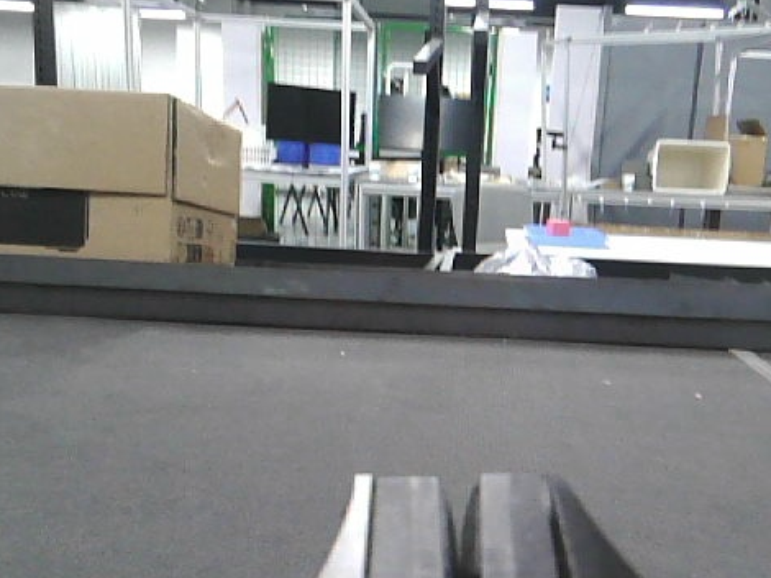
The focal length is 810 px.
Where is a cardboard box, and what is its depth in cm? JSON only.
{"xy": [69, 173], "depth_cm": 101.8}
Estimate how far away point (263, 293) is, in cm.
101.1
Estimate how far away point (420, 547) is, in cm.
9.4
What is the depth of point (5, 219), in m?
1.031
